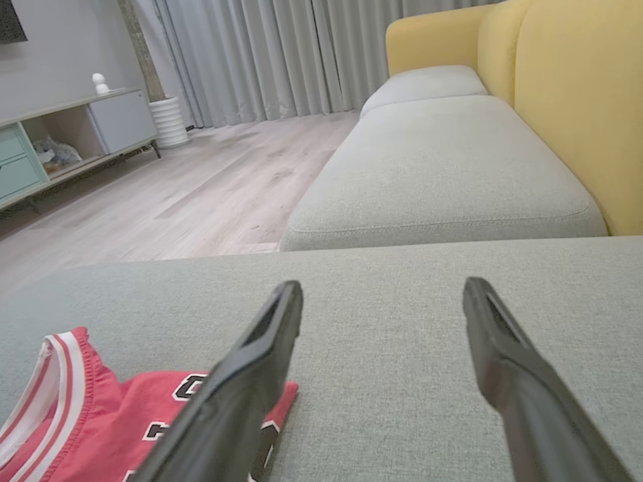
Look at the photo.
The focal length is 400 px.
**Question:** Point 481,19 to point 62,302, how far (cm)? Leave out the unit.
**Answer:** 271.7

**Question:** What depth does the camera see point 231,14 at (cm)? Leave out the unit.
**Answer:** 361.1

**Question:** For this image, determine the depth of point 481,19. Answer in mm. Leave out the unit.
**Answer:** 2422

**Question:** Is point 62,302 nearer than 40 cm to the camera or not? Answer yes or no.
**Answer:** no

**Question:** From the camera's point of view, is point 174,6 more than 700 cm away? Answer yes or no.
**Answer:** no

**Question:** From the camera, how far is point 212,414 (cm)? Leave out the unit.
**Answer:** 7.1

